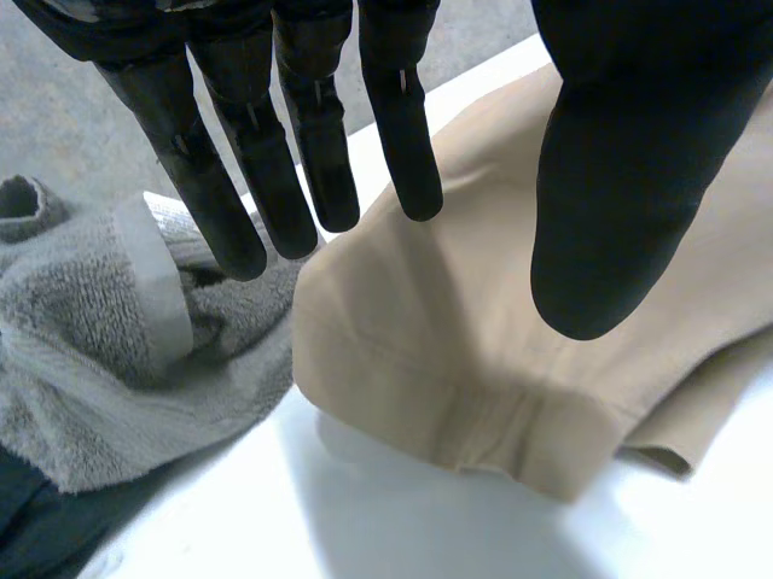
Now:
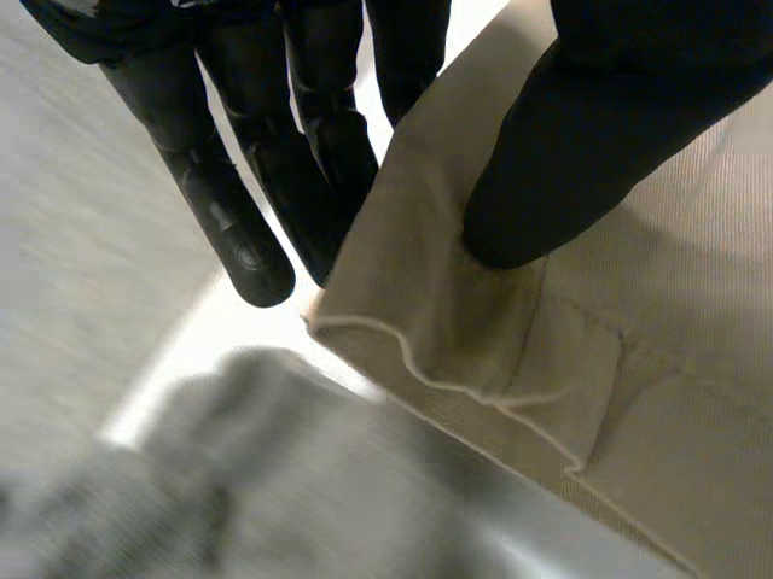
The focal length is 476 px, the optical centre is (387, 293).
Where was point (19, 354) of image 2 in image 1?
[103, 162]
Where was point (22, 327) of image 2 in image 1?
[114, 142]
